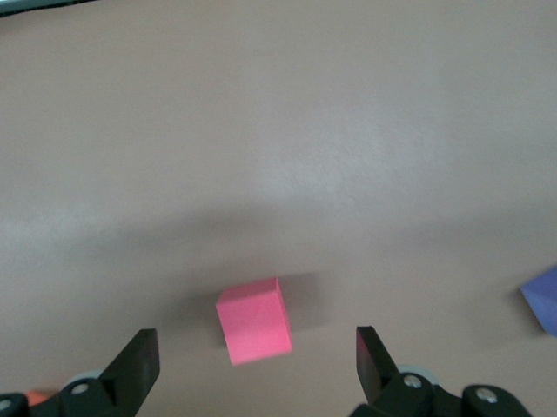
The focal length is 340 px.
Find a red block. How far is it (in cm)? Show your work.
Position in the image: (253, 320)
Opposite edges: (245, 284), (263, 358)
Span in pixels = √((263 − 245)² + (358 − 284)²) = 76 px
Real span ≈ 7.7 cm
Depth = focal length × real span ÷ span in pixels = 340 × 7.7 ÷ 76 = 34.4 cm
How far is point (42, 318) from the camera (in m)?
0.376
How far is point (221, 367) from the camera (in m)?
0.378
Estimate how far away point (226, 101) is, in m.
0.367
